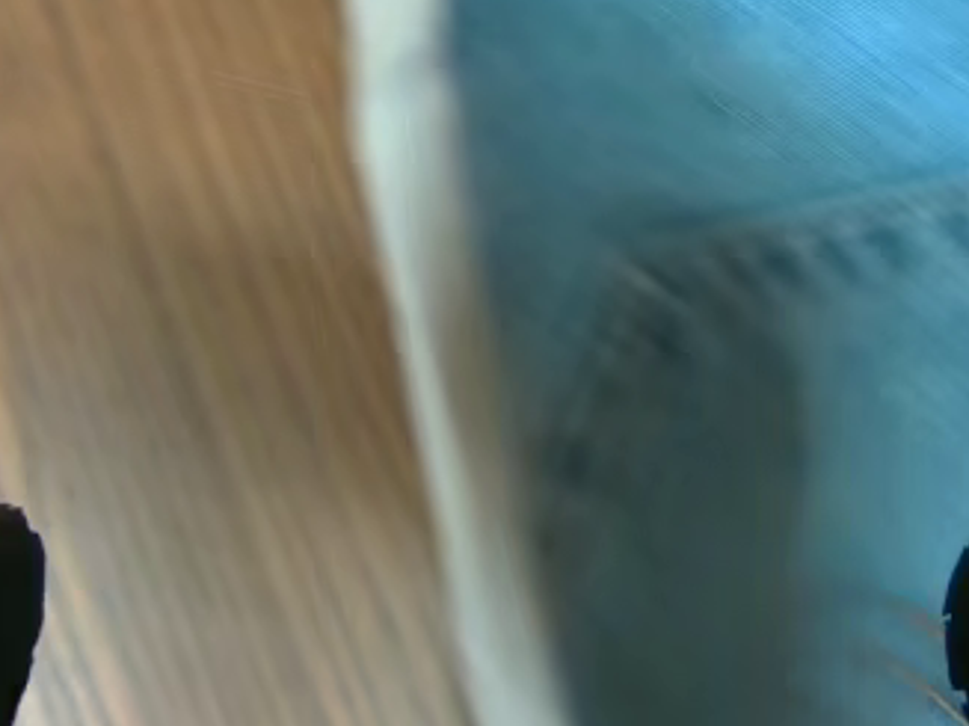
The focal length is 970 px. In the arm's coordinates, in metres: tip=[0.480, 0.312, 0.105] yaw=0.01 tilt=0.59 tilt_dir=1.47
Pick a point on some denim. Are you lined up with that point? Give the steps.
Denim: pixel (958, 194)
Going straight down, the gripper lands at: (461, 452)
Offset right in the picture ≈ 0.111 m
Offset up in the picture ≈ 0.057 m
Picture right, in the arm's axes = (cos(yaw), sin(yaw)) = (cos(0.01), sin(0.01)) = (1.000, 0.010)
Picture up, in the arm's axes = (-sin(yaw), cos(yaw)) = (-0.010, 1.000)
Move = offset right * picture right + offset up * picture up = 0.111 * (1.000, 0.010) + 0.057 * (-0.010, 1.000) = (0.110, 0.058) m
Goal = tip + move = (0.480, 0.312) + (0.110, 0.058) = (0.590, 0.370) m
Length of the move = sqrt(0.110^2 + 0.058^2) = 0.124 m
Lined up (within 0.02 m)? 0.124 >= 0.02, so no
